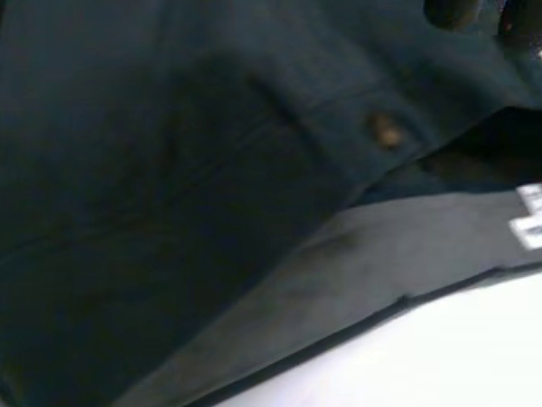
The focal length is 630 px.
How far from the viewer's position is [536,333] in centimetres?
25.8

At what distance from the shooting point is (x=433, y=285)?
23.8cm

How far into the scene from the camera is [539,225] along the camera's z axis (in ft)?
0.992

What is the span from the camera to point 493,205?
29.3 cm

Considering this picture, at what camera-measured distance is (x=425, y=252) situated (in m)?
0.246

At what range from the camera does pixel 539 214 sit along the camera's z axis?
30.8 centimetres

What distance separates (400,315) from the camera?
226mm
